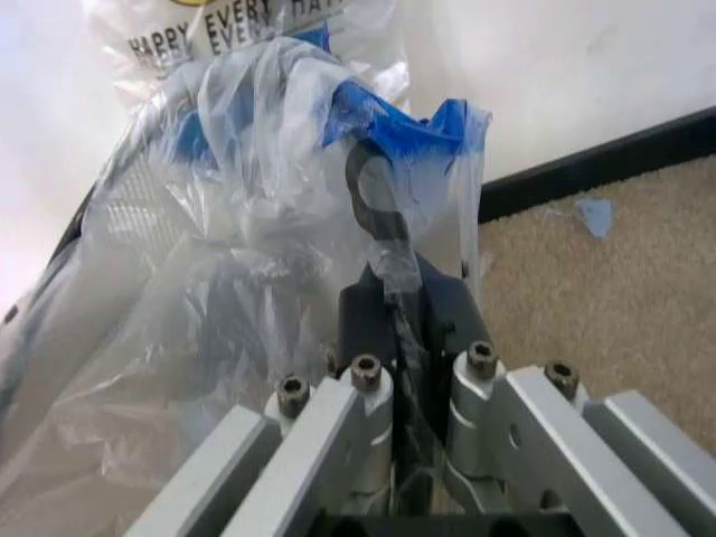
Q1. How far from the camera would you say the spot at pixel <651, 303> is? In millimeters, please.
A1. Maybe 393 mm.

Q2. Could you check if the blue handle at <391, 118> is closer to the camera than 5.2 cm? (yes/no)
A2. no

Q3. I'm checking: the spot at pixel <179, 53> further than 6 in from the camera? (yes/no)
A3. yes

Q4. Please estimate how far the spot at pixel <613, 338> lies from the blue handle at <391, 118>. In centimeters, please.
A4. Approximately 40.2 cm.

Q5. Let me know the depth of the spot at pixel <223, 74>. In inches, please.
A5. It's 5.7 in away.

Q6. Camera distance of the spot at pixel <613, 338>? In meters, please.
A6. Roughly 0.389 m.

